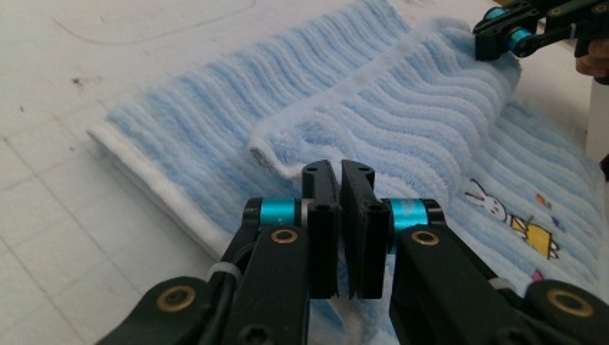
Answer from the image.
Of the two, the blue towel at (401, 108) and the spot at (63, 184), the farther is the blue towel at (401, 108).
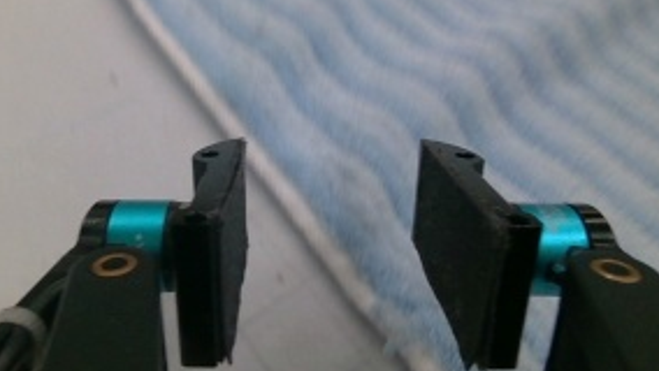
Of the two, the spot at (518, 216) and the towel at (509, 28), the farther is the towel at (509, 28).
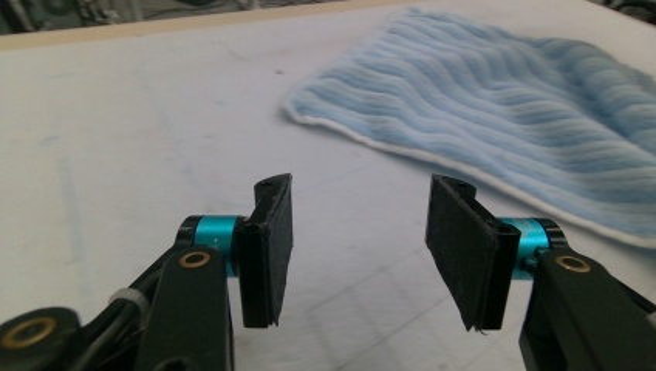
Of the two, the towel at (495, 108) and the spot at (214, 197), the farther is the towel at (495, 108).
